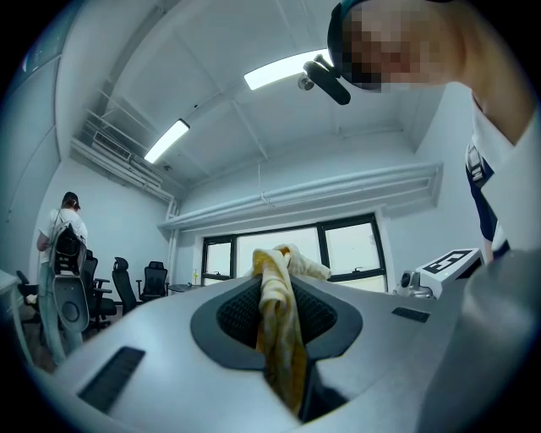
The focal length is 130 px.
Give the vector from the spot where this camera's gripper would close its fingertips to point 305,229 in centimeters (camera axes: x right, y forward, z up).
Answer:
(65.3, 226.2, -22.6)

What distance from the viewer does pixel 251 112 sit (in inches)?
73.55

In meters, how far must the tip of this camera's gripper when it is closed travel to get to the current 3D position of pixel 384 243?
2.35

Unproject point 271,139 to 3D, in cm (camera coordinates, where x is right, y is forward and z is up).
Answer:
(2.0, 242.5, 155.6)

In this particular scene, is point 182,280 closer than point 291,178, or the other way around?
point 291,178

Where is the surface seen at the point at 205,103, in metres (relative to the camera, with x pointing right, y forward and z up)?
(-1.122, 1.648, 1.929)

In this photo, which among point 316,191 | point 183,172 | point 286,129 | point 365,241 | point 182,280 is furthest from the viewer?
point 183,172

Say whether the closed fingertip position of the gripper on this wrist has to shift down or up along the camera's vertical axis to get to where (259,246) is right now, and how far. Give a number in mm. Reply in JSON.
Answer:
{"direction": "down", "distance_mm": 612}

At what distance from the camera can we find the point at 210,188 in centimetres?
311.4

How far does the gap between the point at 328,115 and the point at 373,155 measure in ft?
3.57

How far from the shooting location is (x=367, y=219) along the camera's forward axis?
194.7 cm

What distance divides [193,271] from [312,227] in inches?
112.97

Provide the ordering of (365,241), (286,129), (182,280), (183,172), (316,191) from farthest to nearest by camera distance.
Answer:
(183,172) > (182,280) > (286,129) > (365,241) > (316,191)

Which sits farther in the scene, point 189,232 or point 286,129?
point 189,232

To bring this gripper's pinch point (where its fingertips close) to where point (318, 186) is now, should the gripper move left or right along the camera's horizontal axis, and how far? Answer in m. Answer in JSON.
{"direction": "right", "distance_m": 0.618}

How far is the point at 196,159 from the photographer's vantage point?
2.71 metres

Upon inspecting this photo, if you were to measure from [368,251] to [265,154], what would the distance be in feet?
8.67

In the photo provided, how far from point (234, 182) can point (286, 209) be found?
140.5 cm

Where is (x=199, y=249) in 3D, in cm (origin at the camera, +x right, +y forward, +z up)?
(-182.9, 300.1, -88.3)

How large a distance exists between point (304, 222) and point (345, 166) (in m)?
1.23

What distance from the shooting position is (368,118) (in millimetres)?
1777

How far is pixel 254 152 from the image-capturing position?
2.70 meters

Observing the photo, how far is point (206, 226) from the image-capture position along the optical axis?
2.91m

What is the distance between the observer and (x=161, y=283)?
7.471 feet

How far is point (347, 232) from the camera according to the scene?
2.06m

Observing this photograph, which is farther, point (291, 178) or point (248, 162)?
point (248, 162)

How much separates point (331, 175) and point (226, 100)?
6.879 feet
